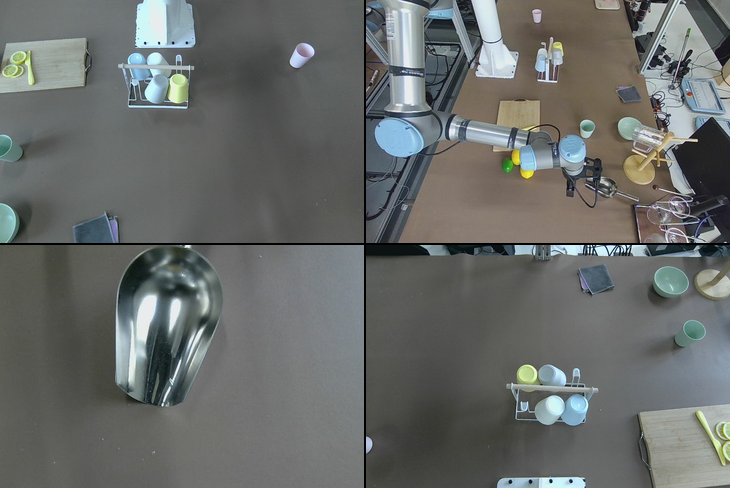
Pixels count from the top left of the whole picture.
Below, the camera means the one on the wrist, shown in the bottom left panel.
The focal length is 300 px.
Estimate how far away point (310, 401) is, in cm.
29.6
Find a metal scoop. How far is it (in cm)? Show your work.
Location: (165, 327)
Edge pixels: (115, 311), (219, 318)
Size in pixels = sqrt((219 - 115)**2 + (318 - 311)**2) = 104 px
Real size ~ 9.5 cm
Depth = focal length * real size / size in pixels = 300 * 9.5 / 104 = 27.4 cm
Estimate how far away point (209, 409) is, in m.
0.30
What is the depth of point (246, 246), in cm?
31.2
